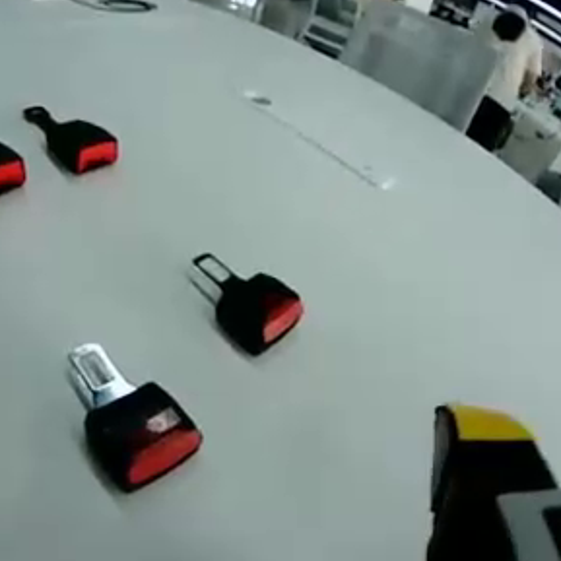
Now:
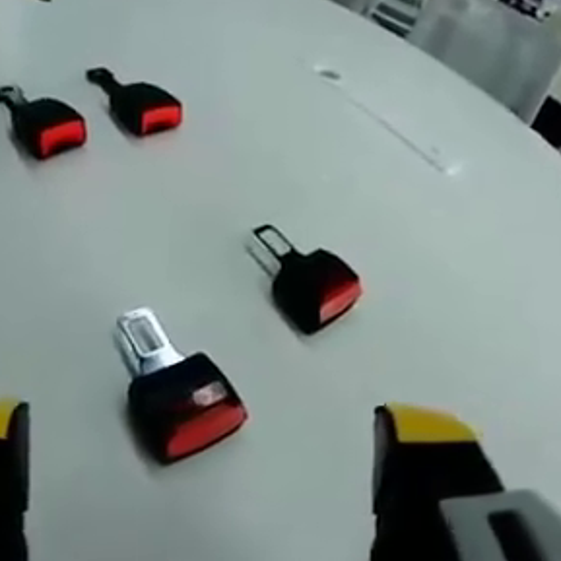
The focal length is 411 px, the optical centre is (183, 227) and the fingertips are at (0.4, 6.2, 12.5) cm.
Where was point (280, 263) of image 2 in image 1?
[221, 289]
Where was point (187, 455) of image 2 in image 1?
[148, 481]
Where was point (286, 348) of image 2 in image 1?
[234, 370]
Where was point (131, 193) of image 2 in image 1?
[71, 230]
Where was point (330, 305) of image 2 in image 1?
[274, 326]
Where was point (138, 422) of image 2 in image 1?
[97, 452]
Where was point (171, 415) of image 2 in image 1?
[128, 444]
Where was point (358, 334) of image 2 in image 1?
[304, 352]
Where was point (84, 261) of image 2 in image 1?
[31, 299]
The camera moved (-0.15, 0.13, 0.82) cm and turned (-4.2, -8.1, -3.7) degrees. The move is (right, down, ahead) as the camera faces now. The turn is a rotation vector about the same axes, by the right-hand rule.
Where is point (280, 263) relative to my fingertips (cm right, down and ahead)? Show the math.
In image 1: (221, 289)
Lens distortion: small
With the camera's turn undone = (221, 289) rotated by (4.2, 8.1, 3.7) degrees = (277, 264)
Parallax in x = 277 − 280 = -3 px, too small to triangulate
Depth ≈ 28.3 cm
Right of the camera = (x − centre x) × depth ÷ focal length = (280 − 183) × 28.3 ÷ 411 = 6.7 cm
Down from the camera = (y − centre y) × depth ÷ focal length = (263 − 227) × 28.3 ÷ 411 = 2.5 cm
From the fingertips = (right, down, depth) − fingertips = (6.7, 2.5, 28.3) − (0.4, 6.2, 12.5) = (6.3, -3.7, 15.8) cm
Is that point where the fingertips would close? no
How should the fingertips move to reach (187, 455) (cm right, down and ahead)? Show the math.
In image 1: (148, 481)
Lens distortion: too large to triangulate
Depth ≈ 18.6 cm
Right of the camera ≈ 0.2 cm
Down from the camera ≈ 11.6 cm
From the fingertips = (right, down, depth) − fingertips = (0.2, 11.6, 18.6) − (0.4, 6.2, 12.5) = (-0.2, 5.4, 6.1) cm
Is that point where the fingertips would close? no
